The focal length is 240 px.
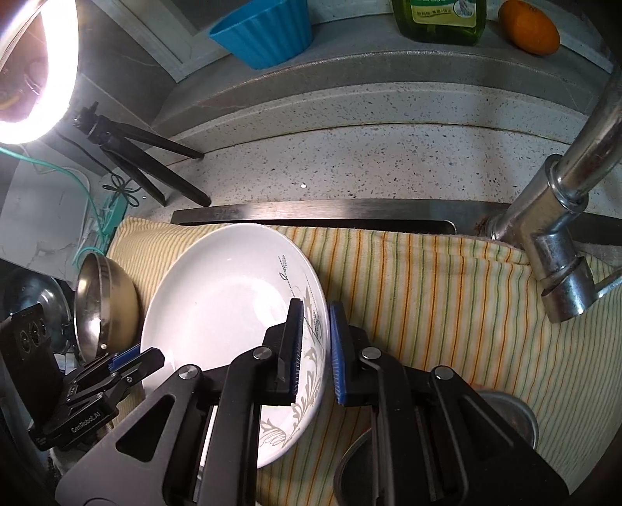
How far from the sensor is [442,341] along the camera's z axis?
129 mm

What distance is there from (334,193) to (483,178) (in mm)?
150

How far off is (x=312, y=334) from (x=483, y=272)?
0.387 feet

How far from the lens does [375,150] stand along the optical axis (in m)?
0.226

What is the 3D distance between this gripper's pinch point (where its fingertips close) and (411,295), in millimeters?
67

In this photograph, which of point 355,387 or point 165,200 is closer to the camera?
point 355,387

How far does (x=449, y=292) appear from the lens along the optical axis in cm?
13.6

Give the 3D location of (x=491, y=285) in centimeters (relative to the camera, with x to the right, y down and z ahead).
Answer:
(12.0, 2.7, 12.4)

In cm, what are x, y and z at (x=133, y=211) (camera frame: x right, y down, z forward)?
(-35.5, -6.6, 37.7)

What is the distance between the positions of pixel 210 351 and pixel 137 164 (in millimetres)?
215

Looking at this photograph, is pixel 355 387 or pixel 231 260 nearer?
pixel 355 387

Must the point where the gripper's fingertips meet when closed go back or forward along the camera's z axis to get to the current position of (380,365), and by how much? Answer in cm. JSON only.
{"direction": "back", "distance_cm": 5.5}

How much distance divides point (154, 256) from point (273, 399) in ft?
0.872

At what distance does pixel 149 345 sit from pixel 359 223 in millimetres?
220

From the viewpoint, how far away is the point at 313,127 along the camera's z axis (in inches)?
10.02

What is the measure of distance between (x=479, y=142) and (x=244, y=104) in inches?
10.54

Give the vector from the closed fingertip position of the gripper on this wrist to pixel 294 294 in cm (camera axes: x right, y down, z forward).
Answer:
(-1.2, -0.4, 2.3)

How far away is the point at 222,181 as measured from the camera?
292mm

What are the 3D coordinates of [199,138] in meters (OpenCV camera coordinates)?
(-0.160, -0.152, 0.289)

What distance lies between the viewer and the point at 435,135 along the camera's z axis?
0.206 meters

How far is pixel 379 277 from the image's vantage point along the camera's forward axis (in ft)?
0.521

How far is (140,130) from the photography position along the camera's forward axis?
21.5 centimetres

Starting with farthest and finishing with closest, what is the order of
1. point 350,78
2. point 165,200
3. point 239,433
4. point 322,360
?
point 165,200 → point 350,78 → point 322,360 → point 239,433

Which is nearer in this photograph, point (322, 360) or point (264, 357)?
point (264, 357)

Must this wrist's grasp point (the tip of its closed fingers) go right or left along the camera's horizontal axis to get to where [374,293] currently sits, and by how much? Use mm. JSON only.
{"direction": "right", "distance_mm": 42}

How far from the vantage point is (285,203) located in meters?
0.241

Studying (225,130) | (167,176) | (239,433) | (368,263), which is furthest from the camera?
(225,130)
